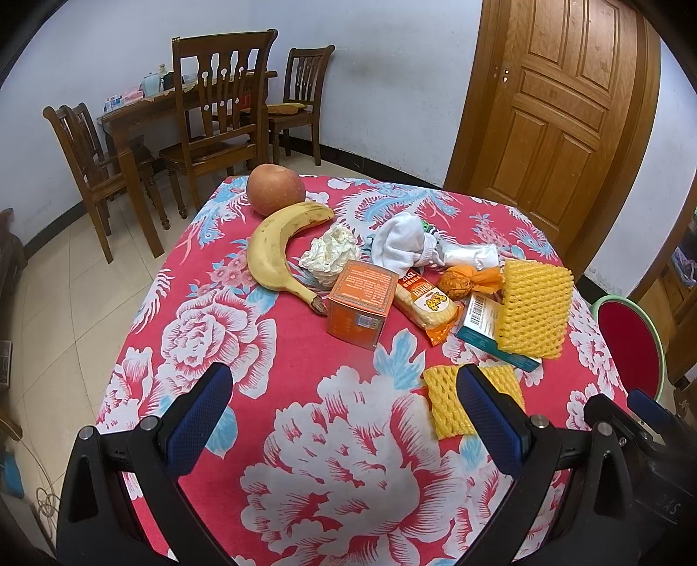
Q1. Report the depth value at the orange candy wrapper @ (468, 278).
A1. Maybe 25.0 centimetres.

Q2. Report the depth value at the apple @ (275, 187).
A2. Maybe 29.3 centimetres.

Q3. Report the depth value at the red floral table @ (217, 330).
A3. Maybe 21.0 centimetres.

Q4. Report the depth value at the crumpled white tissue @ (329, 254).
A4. Maybe 23.1 centimetres.

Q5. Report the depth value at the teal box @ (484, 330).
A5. Maybe 21.2 centimetres.

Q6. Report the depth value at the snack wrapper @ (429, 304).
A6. Maybe 22.3 centimetres.

